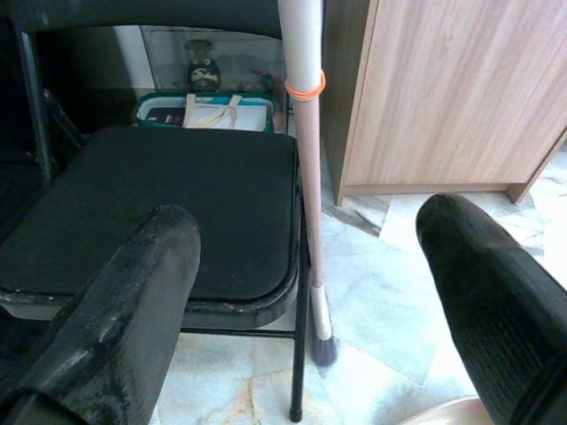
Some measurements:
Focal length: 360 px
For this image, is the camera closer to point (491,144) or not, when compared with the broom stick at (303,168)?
Nope
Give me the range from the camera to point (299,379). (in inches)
25.5 in
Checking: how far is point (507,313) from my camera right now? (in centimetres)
6.5 cm
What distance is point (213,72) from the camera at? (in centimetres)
118.7 cm
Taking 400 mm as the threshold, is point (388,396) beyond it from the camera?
Yep
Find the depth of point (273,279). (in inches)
16.7 in
